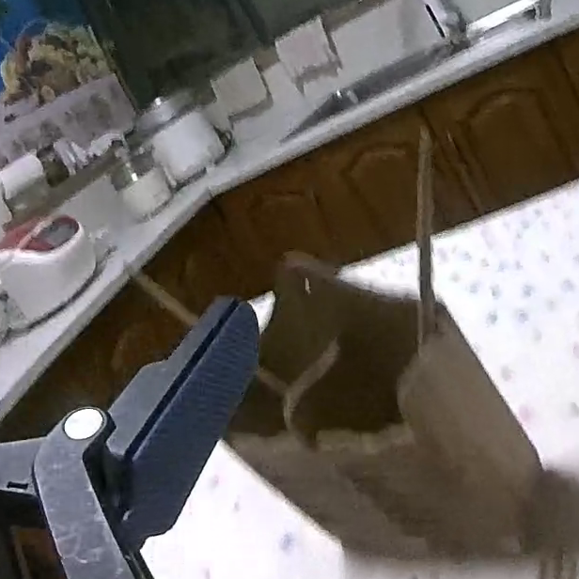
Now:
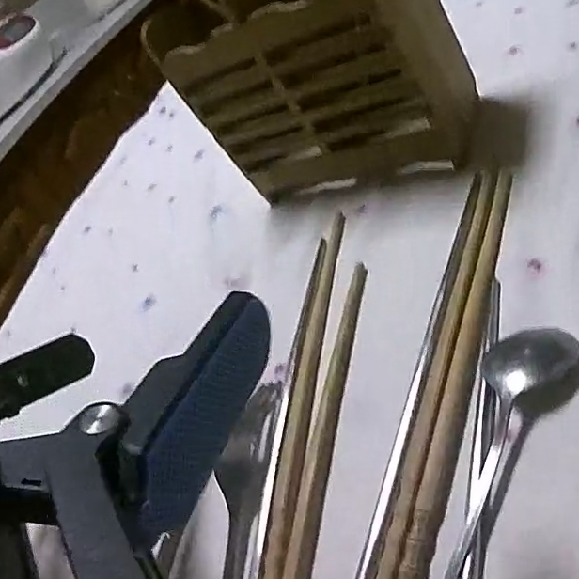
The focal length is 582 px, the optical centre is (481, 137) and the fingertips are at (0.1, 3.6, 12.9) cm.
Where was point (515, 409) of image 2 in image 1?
out of view
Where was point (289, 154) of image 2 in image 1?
[361, 521]
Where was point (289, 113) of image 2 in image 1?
[359, 499]
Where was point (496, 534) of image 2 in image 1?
out of view
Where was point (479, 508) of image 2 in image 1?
out of view
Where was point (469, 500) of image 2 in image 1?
out of view
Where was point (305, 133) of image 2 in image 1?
[375, 511]
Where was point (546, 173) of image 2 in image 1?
out of view
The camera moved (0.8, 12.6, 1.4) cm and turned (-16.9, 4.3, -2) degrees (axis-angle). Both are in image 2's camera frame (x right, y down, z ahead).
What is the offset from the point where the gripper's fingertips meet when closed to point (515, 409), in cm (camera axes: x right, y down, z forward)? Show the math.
In image 1: out of view, so can't triangulate
Estimated depth ≈ 18.3 cm
Right of the camera ≈ 1.2 cm
Down from the camera ≈ 9.3 cm
From the fingertips = (right, down, depth) − fingertips = (1.2, 9.3, 18.3) − (0.1, 3.6, 12.9) = (1.1, 5.7, 5.4) cm
Is that point where the fingertips would close? no
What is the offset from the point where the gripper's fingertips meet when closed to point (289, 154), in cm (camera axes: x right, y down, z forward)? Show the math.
In image 1: (361, 521)
Lens distortion: too large to triangulate
Estimated depth ≈ 32.2 cm
Right of the camera ≈ -11.0 cm
Down from the camera ≈ 1.0 cm
From the fingertips = (right, down, depth) − fingertips = (-11.0, 1.0, 32.2) − (0.1, 3.6, 12.9) = (-11.1, -2.6, 19.3) cm
Is that point where the fingertips would close? no
